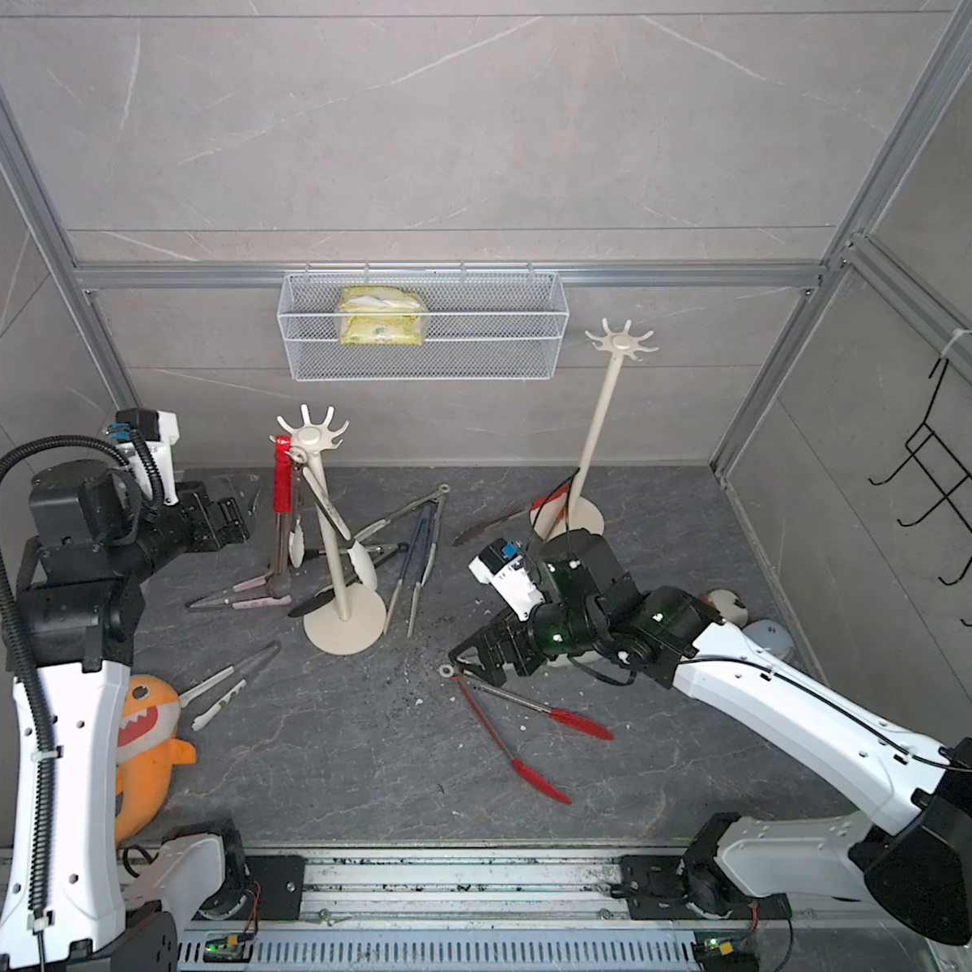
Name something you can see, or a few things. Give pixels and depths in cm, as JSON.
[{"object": "red tipped steel tongs", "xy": [577, 722], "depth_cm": 90.9}, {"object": "white wire mesh basket", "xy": [511, 330], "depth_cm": 90.6}, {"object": "blue handled cream tongs", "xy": [429, 529], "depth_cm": 111.9}, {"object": "slim white tipped tongs", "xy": [186, 697], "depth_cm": 90.6}, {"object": "steel tongs with ring", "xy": [442, 489], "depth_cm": 117.6}]
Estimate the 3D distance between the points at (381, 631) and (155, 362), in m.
0.638
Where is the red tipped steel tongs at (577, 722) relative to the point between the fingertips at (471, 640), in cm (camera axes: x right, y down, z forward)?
18.0, 16.1, 16.3
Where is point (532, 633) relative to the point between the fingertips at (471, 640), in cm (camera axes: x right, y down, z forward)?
5.8, -2.6, -9.2
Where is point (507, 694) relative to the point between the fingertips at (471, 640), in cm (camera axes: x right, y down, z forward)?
7.2, 11.7, 16.2
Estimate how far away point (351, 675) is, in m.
0.941
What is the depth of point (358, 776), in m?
0.844
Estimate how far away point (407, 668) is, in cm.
94.8
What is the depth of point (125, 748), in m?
0.797
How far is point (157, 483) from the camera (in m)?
0.508
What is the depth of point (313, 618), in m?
1.002
